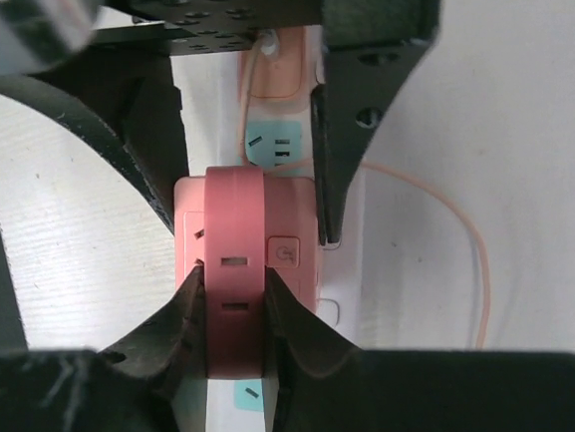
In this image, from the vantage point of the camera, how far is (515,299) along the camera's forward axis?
0.243 metres

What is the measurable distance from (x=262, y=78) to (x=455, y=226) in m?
0.135

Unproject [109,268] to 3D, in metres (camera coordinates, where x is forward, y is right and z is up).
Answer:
(0.272, -0.118, -0.035)

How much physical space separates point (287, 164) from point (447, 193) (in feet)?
0.340

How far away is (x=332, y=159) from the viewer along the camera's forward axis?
136mm

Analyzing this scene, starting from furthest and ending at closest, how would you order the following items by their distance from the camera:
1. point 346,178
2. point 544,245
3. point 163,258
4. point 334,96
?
point 163,258 > point 544,245 > point 346,178 > point 334,96

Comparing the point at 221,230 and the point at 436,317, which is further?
the point at 436,317

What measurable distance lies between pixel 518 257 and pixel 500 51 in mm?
108

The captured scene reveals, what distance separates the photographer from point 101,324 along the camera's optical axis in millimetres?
276

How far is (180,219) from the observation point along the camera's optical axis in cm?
16.8

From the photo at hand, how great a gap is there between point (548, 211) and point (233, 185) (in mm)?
191

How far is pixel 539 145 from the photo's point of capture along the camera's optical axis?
0.236 meters

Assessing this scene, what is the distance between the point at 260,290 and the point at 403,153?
0.515 feet

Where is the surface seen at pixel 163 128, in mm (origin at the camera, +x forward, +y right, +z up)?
(168, -50, 35)

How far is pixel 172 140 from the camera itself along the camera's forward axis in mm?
177

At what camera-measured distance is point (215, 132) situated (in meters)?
0.255

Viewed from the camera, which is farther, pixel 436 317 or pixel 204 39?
pixel 436 317

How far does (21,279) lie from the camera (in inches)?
11.08

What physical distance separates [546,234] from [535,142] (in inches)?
1.91

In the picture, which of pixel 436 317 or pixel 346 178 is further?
pixel 436 317

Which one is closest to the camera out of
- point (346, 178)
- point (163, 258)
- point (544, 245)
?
point (346, 178)

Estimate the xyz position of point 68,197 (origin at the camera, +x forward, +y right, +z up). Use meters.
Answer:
(0.272, -0.146, 0.013)

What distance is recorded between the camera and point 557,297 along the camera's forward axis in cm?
24.0
